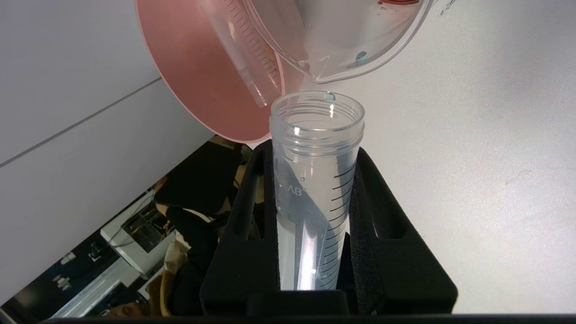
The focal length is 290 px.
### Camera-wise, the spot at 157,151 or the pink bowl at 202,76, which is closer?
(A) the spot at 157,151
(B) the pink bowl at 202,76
(B)

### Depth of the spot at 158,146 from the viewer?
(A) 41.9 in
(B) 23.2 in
(B)

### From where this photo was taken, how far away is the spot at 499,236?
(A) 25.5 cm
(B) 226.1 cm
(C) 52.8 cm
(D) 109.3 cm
(A)

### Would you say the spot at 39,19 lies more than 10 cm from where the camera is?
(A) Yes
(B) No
(A)

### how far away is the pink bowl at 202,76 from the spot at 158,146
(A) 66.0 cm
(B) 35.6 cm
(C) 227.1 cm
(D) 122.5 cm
(B)

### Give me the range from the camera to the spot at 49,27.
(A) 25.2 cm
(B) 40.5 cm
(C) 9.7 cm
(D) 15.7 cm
(A)

